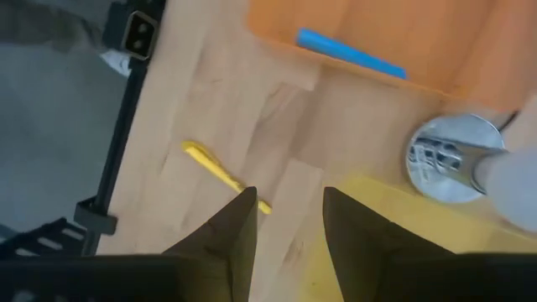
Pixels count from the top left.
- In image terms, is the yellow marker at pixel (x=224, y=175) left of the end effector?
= yes
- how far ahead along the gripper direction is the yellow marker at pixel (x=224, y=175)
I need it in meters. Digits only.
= 0.20
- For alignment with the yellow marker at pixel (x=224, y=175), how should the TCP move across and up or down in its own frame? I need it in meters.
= left: 0.06, then down: 0.09
